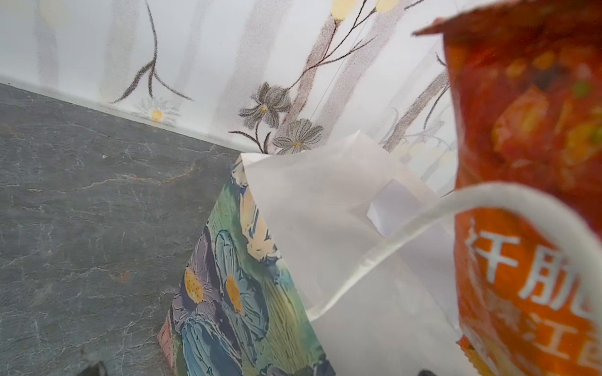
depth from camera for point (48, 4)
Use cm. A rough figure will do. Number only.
39

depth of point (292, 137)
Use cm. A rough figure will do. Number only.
65

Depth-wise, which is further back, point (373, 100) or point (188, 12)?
point (373, 100)

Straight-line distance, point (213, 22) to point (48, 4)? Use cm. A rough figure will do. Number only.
23

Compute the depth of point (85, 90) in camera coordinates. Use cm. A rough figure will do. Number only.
48

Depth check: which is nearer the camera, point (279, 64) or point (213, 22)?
point (213, 22)

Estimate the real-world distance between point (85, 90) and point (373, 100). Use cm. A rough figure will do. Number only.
53

